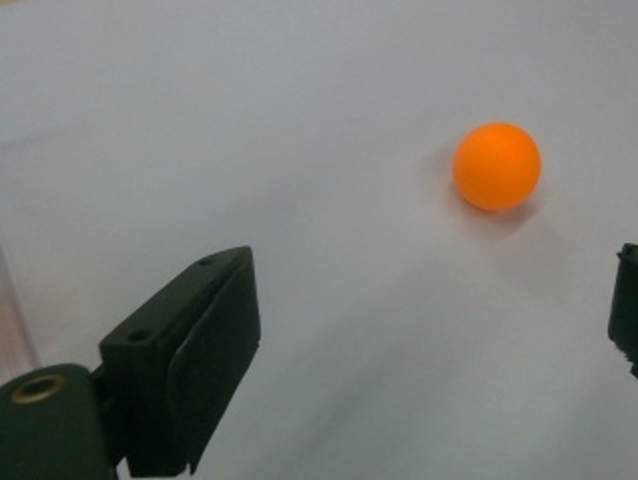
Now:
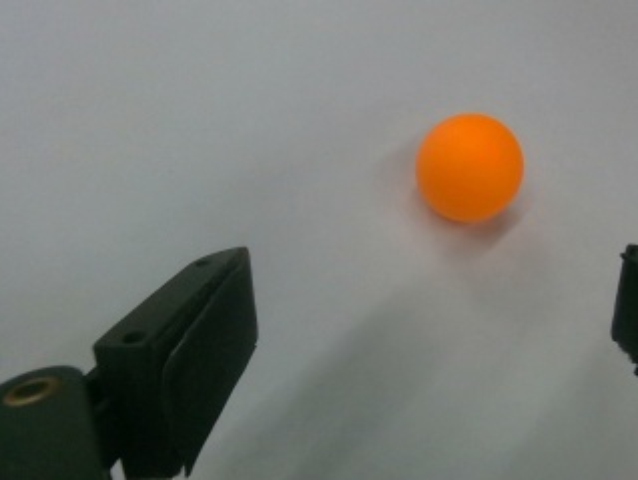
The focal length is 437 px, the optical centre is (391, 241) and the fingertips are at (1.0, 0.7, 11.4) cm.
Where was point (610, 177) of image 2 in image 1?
[616, 180]
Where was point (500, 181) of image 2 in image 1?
[523, 176]
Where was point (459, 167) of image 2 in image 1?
[490, 164]
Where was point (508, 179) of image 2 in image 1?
[529, 175]
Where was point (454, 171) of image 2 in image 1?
[485, 168]
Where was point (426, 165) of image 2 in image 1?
[461, 164]
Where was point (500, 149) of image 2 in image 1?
[522, 152]
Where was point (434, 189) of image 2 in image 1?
[468, 183]
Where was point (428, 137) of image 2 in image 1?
[463, 141]
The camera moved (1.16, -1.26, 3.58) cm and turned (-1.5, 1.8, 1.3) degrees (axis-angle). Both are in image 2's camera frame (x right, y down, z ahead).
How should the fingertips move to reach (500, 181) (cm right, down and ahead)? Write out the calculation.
In image 1: (523, 176)
Lens distortion: small
Corrected for the turn = (523, 176) rotated by (1.5, -1.8, -1.3) degrees = (507, 162)
Parallax in y = 162 − 181 = -19 px
Pixels from centre = 162 − 241 = -79 px
Depth = (focal length × move down − pixels from centre × move ahead) / parallax = (437 × (-1.26) − (-79) × 3.58) / (-19) = (-550.62 − (-282.82)) / (-19) = -267.8 / (-19) = 14.1 cm
Right of the camera = (x − centre x) × depth / focal length = (500 − 391) × 14.1 / 437 = 3.5 cm
Down from the camera = (y − centre y) × depth / focal length = (181 − 241) × 14.1 / 437 = -1.9 cm
Offset = (right, down, depth) − fingertips = (3.5, -1.9, 14.1) − (1.0, 0.7, 11.4) = (2.5, -2.6, 2.7) cm
Between the fingers? no
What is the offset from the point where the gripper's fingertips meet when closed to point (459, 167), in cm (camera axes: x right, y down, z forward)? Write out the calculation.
In image 1: (490, 164)
Lens distortion: small
Corrected for the turn = (490, 164) rotated by (1.5, -1.8, -1.3) degrees = (474, 151)
Parallax in y = 151 − 167 = -16 px
Pixels from centre = 151 − 241 = -90 px
Depth = (focal length × move down − pixels from centre × move ahead) / parallax = (437 × (-1.26) − (-90) × 3.58) / (-16) = (-550.62 − (-322.2)) / (-16) = -228.42 / (-16) = 14.3 cm
Right of the camera = (x − centre x) × depth / focal length = (459 − 391) × 14.3 / 437 = 2.2 cm
Down from the camera = (y − centre y) × depth / focal length = (167 − 241) × 14.3 / 437 = -2.4 cm
Offset = (right, down, depth) − fingertips = (2.2, -2.4, 14.3) − (1.0, 0.7, 11.4) = (1.2, -3.1, 2.9) cm
Between the fingers? no
